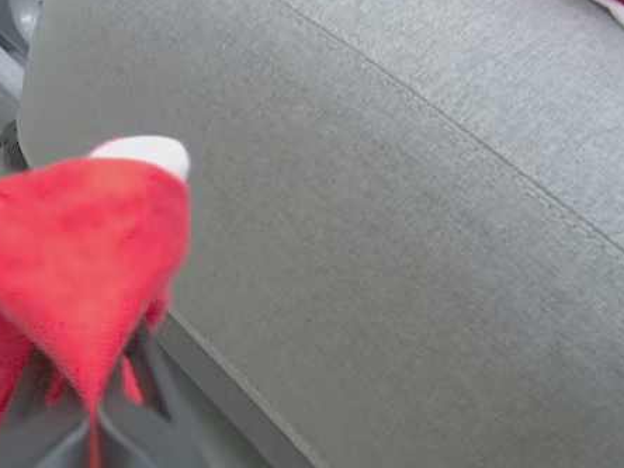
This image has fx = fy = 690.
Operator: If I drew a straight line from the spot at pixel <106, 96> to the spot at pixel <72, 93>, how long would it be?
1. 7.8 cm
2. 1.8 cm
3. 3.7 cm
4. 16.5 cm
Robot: 3.
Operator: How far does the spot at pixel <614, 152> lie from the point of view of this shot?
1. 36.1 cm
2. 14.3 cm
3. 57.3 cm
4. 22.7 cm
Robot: 1.
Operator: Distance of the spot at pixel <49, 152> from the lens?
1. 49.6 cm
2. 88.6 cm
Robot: 1.
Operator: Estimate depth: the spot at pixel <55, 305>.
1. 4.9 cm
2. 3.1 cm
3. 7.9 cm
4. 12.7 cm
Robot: 3.
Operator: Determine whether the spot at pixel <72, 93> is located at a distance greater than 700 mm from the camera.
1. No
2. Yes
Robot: 1.
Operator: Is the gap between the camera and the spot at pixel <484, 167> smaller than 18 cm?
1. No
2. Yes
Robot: 1.
